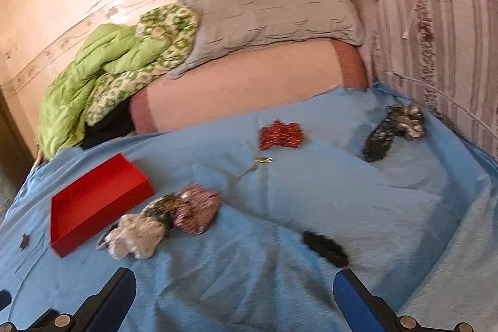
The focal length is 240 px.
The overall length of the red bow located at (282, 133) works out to 9 cm.
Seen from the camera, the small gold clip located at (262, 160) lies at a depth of 44 cm.
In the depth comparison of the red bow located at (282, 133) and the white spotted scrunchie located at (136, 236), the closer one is the white spotted scrunchie.
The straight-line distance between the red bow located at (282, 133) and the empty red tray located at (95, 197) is 44 cm.
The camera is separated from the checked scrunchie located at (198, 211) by 34 cm.
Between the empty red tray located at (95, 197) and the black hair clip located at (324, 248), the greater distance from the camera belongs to the empty red tray.
